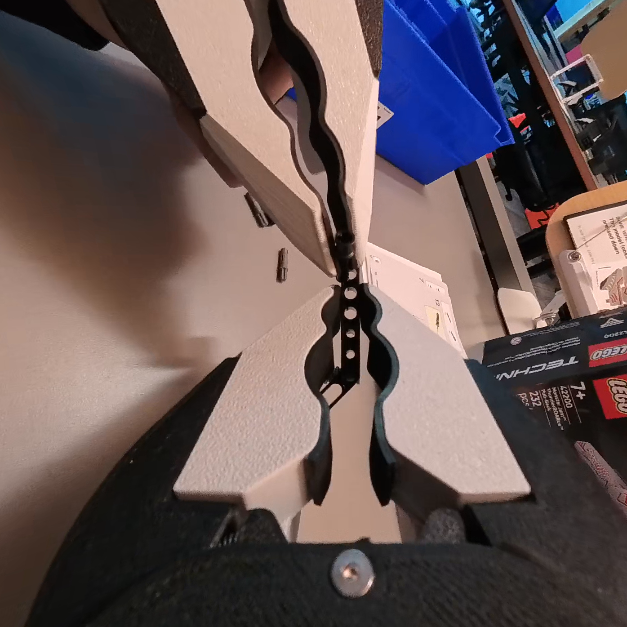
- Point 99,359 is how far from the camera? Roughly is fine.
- 16 cm
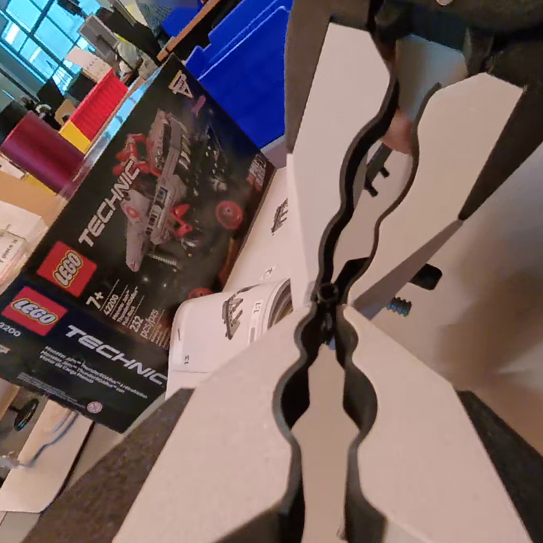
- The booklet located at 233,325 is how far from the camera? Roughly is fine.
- 31 cm
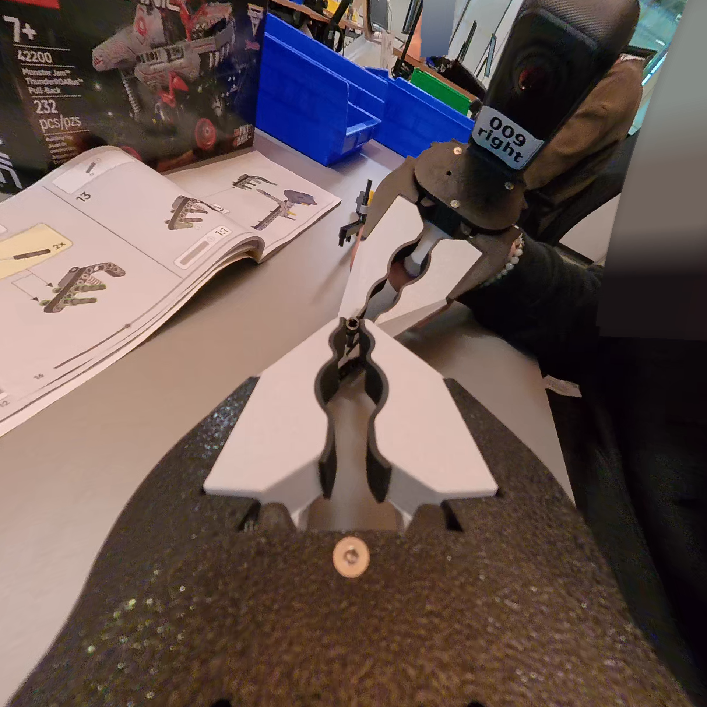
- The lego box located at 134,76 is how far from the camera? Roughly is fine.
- 22 cm
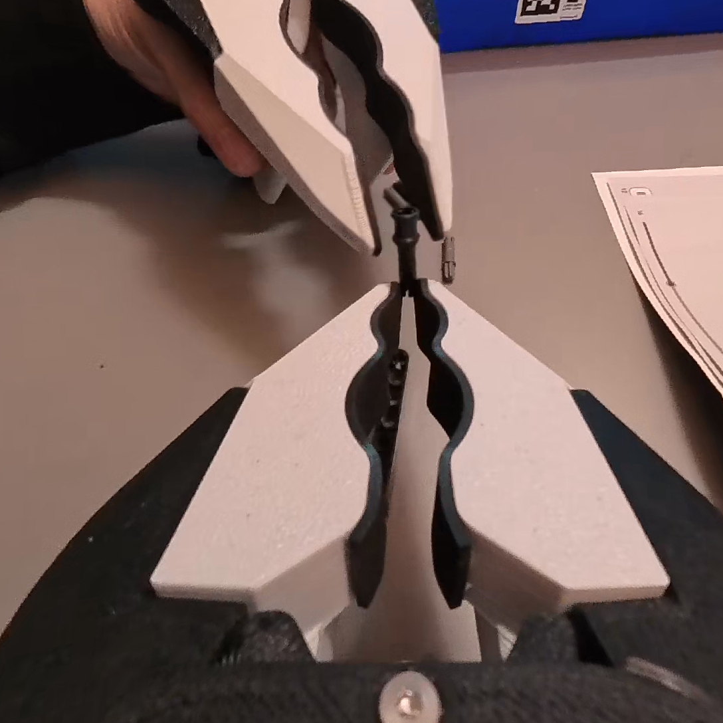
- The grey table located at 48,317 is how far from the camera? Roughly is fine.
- 23 cm
